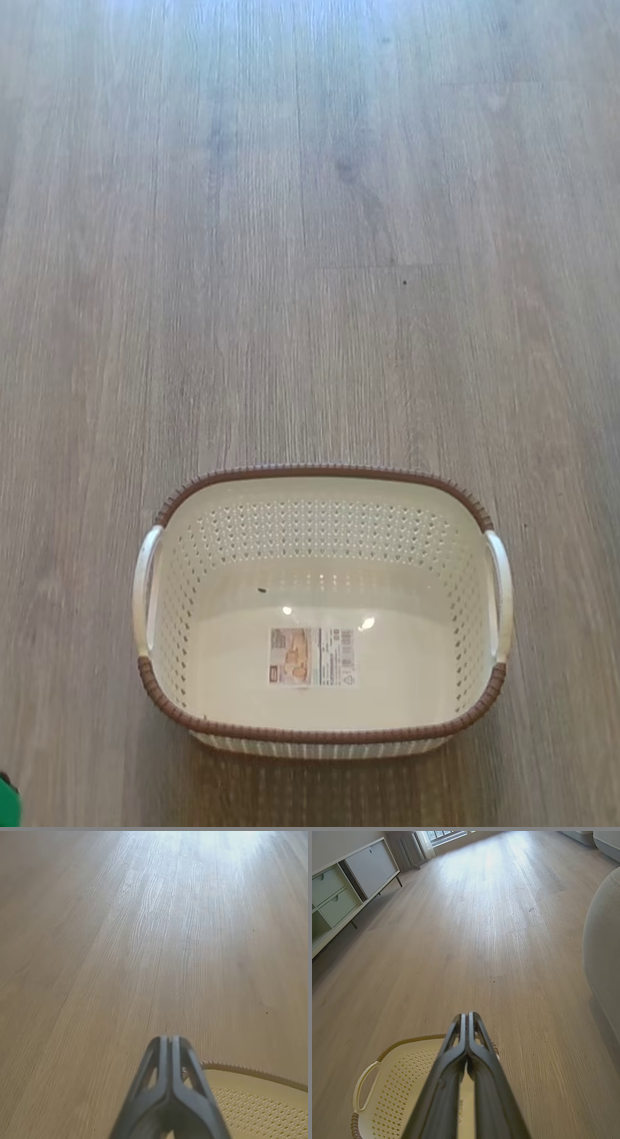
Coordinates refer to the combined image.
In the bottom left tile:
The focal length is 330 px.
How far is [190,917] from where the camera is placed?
1145 mm

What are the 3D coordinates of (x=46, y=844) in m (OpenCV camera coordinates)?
(-0.411, -0.538, 1.330)

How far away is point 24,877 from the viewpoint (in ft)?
3.63

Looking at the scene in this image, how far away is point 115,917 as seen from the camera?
104.0cm

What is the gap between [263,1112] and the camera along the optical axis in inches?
20.59

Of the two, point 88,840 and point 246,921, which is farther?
point 88,840

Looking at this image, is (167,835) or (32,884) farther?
(167,835)

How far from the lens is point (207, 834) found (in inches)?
75.15

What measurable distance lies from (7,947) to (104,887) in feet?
1.48

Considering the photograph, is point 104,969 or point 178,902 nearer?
point 104,969

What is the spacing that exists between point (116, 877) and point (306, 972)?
75.3 cm

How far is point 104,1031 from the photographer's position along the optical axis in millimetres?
694

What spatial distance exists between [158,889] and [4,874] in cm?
51.3

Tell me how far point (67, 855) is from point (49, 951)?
0.60 m

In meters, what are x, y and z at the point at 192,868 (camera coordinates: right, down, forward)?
(0.167, -0.512, 1.475)

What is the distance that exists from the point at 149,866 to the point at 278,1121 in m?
1.14

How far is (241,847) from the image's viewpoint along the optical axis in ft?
6.19

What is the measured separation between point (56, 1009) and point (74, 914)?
38.7cm

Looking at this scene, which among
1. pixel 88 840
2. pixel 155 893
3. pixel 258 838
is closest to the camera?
pixel 155 893

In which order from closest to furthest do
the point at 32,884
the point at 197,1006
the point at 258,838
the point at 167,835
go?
the point at 197,1006 → the point at 32,884 → the point at 167,835 → the point at 258,838

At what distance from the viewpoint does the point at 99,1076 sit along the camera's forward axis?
61.2cm

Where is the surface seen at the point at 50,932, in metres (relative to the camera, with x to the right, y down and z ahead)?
(-0.276, -0.138, 0.915)

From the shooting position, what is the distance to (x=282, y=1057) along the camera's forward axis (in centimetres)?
73.7
